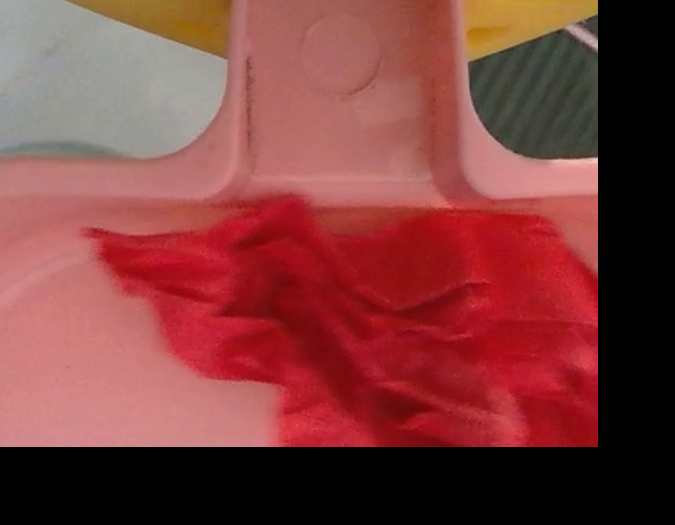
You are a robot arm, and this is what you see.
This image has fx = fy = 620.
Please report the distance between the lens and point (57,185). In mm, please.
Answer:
63 millimetres from the camera.
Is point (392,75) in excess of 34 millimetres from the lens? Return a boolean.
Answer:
true
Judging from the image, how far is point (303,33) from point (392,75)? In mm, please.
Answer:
About 11 millimetres.
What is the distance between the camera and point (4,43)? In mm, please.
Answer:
407 millimetres.
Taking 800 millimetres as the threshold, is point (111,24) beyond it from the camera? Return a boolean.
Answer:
false
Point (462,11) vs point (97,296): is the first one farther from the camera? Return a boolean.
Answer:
false
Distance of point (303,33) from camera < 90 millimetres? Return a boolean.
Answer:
true
